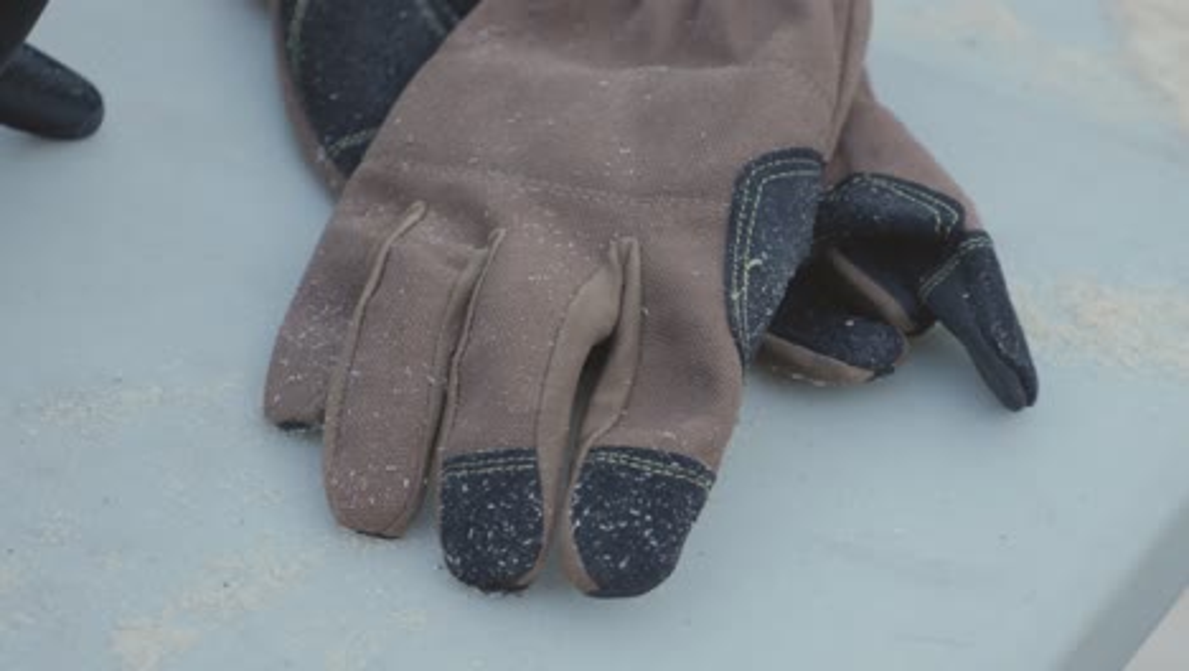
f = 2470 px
How far from the spot at pixel (415, 19) is the glove finger at pixel (519, 405)?
a. 27.1 cm
b. 17.0 cm
b
distance from camera to the spot at pixel (92, 296)?
a. 30.6 cm
b. 67.2 cm
b
Quick one: depth of the spot at pixel (110, 161)?
a. 8.4 cm
b. 71.8 cm
c. 35.1 cm
d. 17.2 cm
b
Depth comparison between the glove finger at pixel (519, 405) and the spot at pixel (943, 125): which is farther?
a. the spot at pixel (943, 125)
b. the glove finger at pixel (519, 405)
a
Give the depth of the spot at pixel (415, 19) relative to the camera.
a. 299.0 cm
b. 148.5 cm
c. 73.7 cm
c
dist the spot at pixel (943, 125) to the spot at pixel (110, 161)?
a. 12.5 cm
b. 25.6 cm
b
